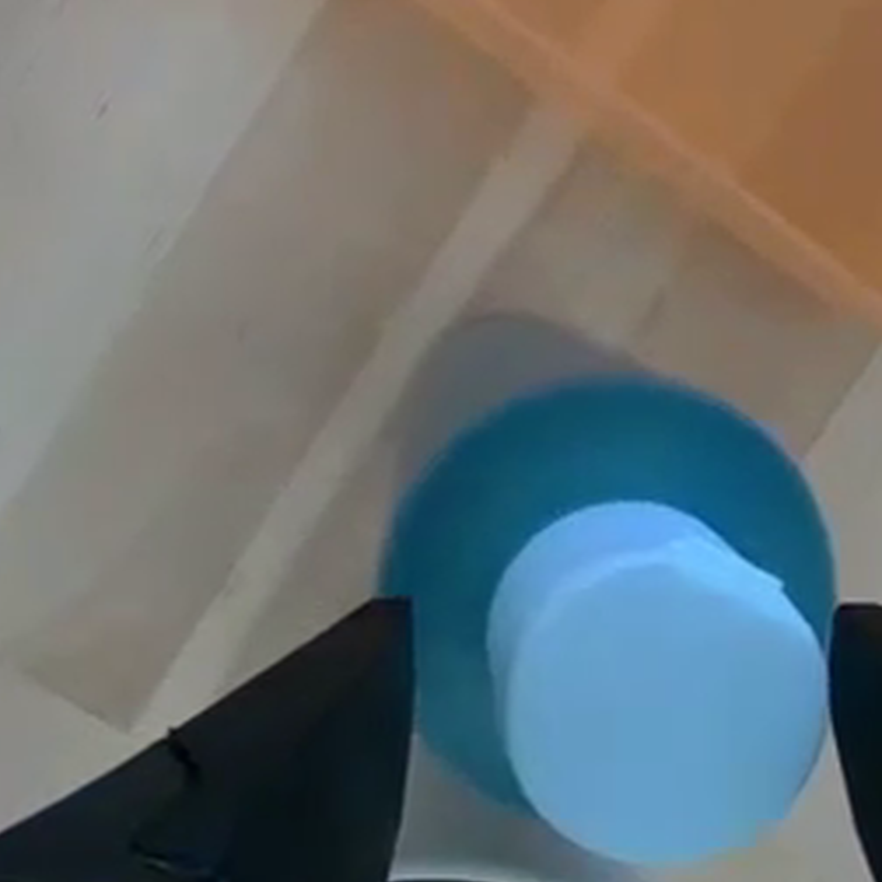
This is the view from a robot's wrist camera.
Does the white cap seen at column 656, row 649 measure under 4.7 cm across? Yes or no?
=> Yes.
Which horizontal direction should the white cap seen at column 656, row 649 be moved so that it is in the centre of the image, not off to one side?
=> Left.
